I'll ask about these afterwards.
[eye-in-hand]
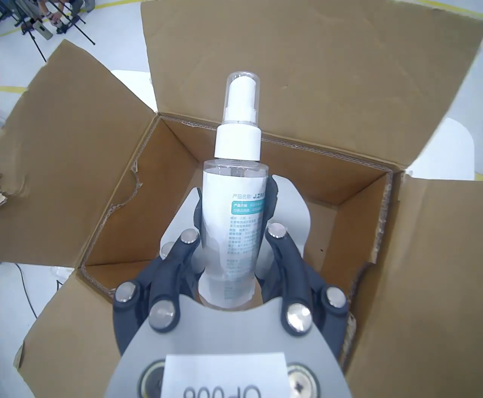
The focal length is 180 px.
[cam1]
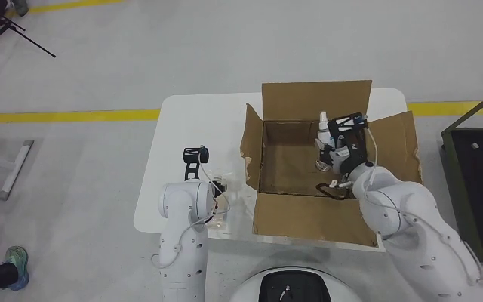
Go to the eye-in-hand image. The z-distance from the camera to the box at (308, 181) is 26.8 cm.
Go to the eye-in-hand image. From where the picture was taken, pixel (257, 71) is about 15.9 cm away.
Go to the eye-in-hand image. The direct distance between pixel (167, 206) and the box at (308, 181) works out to 24.8 cm.
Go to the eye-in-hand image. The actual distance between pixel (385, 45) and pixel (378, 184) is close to 12.7 cm.
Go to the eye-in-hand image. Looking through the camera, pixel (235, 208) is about 10.2 cm away.
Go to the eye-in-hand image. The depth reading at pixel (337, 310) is 6.2 cm.
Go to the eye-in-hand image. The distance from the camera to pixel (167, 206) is 33.5 cm.
